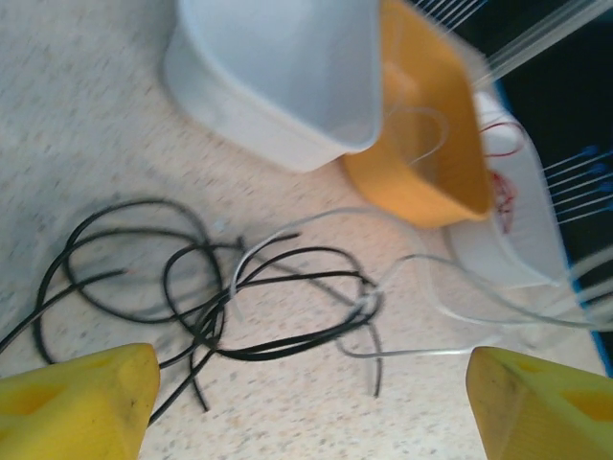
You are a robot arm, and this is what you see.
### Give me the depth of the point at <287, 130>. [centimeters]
24.0

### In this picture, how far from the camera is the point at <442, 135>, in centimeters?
45.6

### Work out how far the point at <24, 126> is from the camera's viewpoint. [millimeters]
195

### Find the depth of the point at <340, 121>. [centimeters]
32.5

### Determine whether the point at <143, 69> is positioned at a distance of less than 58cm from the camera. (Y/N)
Y.

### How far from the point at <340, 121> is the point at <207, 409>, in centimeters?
24.4

